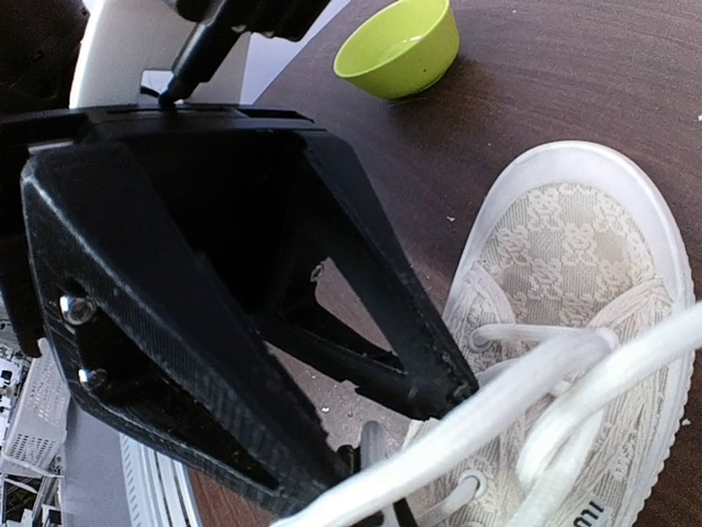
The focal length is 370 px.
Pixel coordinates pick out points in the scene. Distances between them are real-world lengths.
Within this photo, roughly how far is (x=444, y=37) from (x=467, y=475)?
0.27 m

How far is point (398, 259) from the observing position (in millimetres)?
84

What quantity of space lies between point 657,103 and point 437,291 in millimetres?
169

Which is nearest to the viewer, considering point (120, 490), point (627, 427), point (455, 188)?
point (627, 427)

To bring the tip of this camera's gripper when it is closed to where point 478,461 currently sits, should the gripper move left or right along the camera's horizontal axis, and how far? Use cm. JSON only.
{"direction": "right", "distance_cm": 3.3}

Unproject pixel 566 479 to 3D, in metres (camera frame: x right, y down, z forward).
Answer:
(0.055, 0.057, 0.075)

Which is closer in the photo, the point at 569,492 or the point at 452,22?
the point at 569,492

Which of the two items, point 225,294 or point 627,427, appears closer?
point 225,294

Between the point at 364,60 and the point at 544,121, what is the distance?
0.586 feet

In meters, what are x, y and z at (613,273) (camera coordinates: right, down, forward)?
(0.083, 0.004, 0.101)

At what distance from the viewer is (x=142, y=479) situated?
291 millimetres

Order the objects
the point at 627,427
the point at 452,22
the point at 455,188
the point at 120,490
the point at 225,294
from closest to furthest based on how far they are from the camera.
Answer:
1. the point at 225,294
2. the point at 627,427
3. the point at 455,188
4. the point at 452,22
5. the point at 120,490

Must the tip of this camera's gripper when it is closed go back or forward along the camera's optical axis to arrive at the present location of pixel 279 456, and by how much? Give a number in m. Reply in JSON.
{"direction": "back", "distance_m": 0.041}

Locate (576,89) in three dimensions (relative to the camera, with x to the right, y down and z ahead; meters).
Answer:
(0.137, -0.107, 0.186)

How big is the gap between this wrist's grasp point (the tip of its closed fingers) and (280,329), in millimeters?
45

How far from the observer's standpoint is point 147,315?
47 mm

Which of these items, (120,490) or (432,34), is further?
(120,490)

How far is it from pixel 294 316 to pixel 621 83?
22.3cm

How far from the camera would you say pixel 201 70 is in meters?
0.08

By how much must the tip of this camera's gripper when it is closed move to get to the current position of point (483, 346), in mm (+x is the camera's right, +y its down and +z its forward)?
(38, -28, 19)

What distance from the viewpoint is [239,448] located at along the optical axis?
0.06 m

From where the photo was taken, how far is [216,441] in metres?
0.06

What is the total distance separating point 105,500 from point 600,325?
1.749 ft

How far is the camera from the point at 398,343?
81 millimetres

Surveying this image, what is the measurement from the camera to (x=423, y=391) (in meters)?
0.08

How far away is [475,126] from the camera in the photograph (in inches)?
8.97

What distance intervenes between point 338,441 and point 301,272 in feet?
0.41
